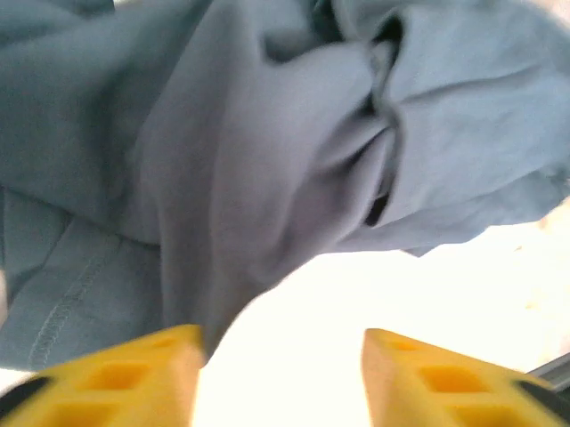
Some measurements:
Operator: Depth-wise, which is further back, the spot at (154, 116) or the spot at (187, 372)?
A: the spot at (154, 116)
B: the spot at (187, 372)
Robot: A: the spot at (154, 116)
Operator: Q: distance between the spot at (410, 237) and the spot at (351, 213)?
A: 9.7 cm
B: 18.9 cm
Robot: A: 9.7 cm
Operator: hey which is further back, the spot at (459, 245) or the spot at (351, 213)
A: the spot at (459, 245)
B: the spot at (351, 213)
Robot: A: the spot at (459, 245)
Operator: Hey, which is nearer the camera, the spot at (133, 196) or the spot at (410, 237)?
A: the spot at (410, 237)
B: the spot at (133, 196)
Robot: B: the spot at (133, 196)
